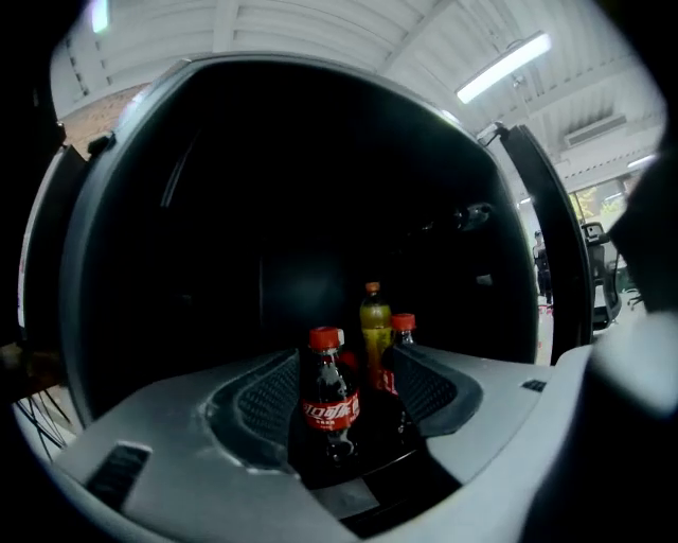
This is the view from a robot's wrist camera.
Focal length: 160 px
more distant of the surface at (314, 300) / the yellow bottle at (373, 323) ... the surface at (314, 300)
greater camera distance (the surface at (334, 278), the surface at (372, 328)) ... the surface at (334, 278)
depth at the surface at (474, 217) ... 6.2 in
